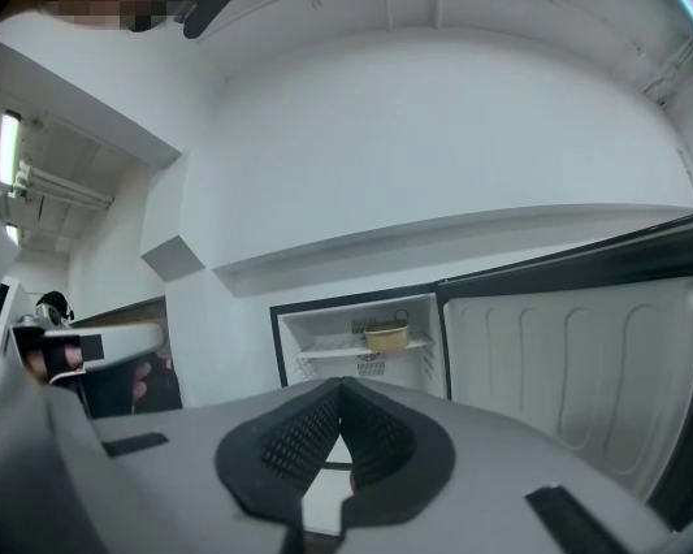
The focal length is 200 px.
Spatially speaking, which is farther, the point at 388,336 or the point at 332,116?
the point at 332,116

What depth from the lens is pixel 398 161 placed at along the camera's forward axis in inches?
29.27

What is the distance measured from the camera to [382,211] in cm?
73.4

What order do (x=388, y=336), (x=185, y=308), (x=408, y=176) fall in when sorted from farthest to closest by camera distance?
(x=185, y=308)
(x=408, y=176)
(x=388, y=336)

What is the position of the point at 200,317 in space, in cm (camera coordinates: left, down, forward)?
(71.4, 19.4, 82.0)

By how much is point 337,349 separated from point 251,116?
1370 mm

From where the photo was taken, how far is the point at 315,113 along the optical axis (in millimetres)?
853

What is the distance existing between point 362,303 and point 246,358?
85.3 cm

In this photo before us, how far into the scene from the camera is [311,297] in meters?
0.909

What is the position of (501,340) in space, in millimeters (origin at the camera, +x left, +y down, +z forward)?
(-210, 83, 218)

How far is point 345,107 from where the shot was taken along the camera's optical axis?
827mm

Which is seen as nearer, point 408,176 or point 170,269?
point 408,176

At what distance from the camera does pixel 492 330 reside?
0.772 feet

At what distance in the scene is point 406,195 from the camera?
0.723 m

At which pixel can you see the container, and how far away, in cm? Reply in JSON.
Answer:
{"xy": [386, 337], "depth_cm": 44.4}

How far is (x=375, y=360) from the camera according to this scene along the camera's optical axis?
605mm

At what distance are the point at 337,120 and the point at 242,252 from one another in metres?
0.783

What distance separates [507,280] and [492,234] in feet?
2.556
